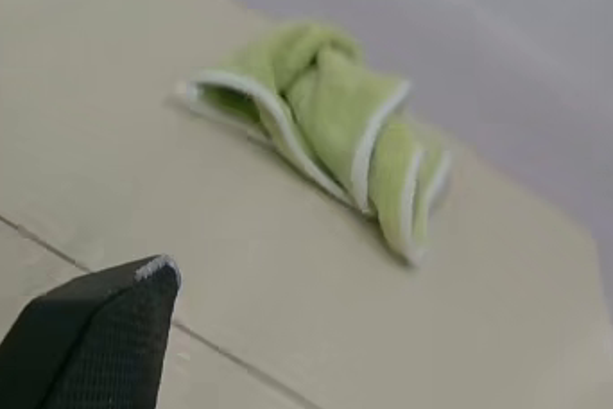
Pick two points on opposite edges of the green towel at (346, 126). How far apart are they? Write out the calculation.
Actual span ≈ 17.3 cm
Edges: (241, 51), (439, 193)
Apparent span = √((439 - 241)² + (193 - 51)²) = 244 px
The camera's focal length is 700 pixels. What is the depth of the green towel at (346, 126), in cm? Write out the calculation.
Distance from the camera = focal length × actual span / apparent span = 700 × 17.3 / 244 = 49.6 cm
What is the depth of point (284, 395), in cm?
33.8
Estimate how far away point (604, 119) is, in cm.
78.1
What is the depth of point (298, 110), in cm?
47.1
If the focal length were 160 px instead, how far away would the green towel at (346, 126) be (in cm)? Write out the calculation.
Distance from the camera = focal length × actual span / apparent span = 160 × 17.3 / 244 = 11.3 cm
